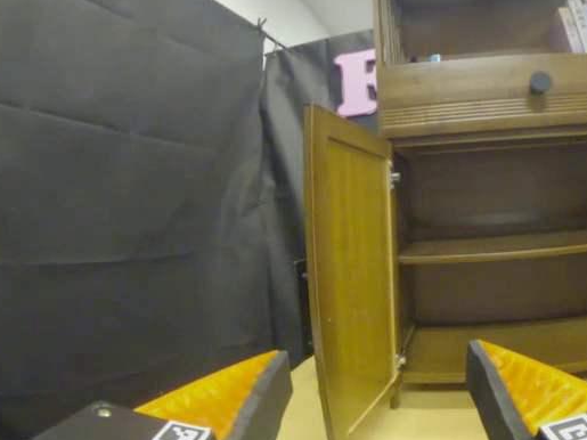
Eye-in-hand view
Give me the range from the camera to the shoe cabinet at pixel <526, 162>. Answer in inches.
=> 31.8 inches
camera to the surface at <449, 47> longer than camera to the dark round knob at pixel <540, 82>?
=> Yes
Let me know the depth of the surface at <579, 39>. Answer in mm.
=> 587 millimeters
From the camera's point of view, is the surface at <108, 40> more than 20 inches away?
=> Yes
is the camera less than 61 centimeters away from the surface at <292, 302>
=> No
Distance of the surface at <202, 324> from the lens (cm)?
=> 118.0 centimeters
